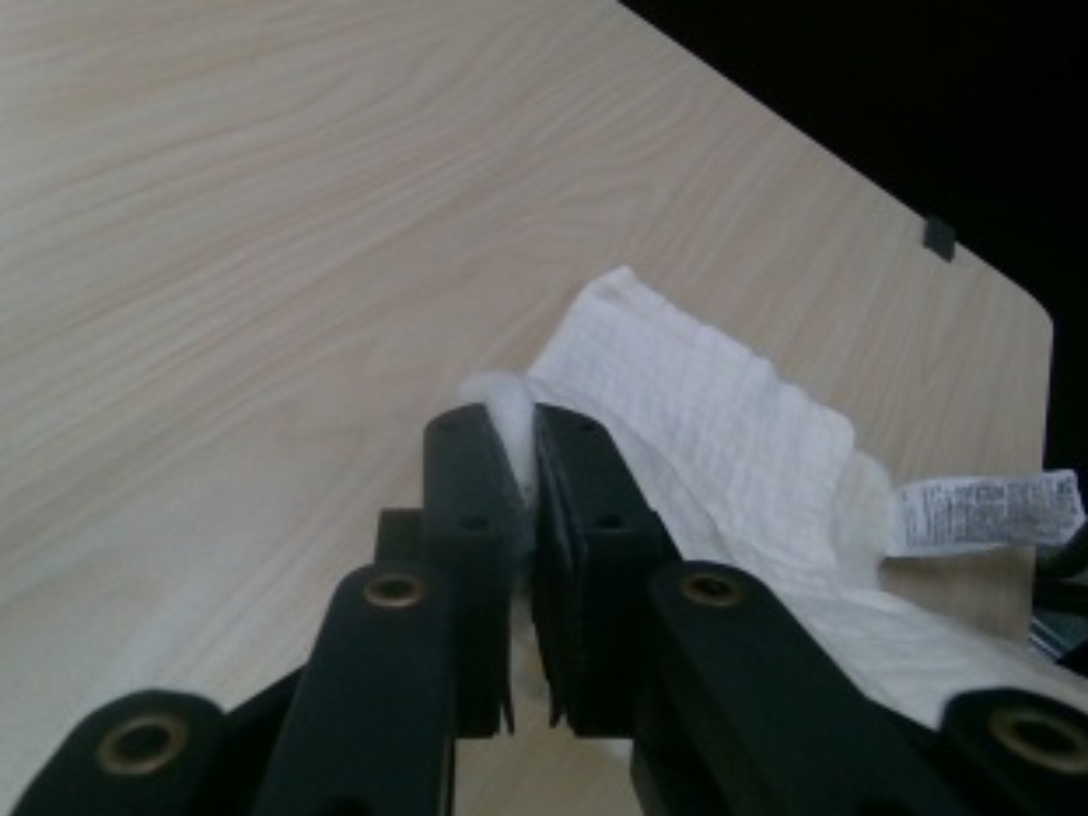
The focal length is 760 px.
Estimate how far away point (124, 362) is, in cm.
22.6
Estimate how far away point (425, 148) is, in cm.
34.5
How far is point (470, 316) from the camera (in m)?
0.290
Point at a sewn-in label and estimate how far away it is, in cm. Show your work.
Location: (981, 513)
Edges: (981, 478), (985, 548)
Apparent size = √((985 − 981)² + (548 − 478)²) = 70 px
Physical size ≈ 2.6 cm
Distance from the camera = focal length × physical size ÷ apparent size = 760 × 2.6 ÷ 70 = 28.2 cm
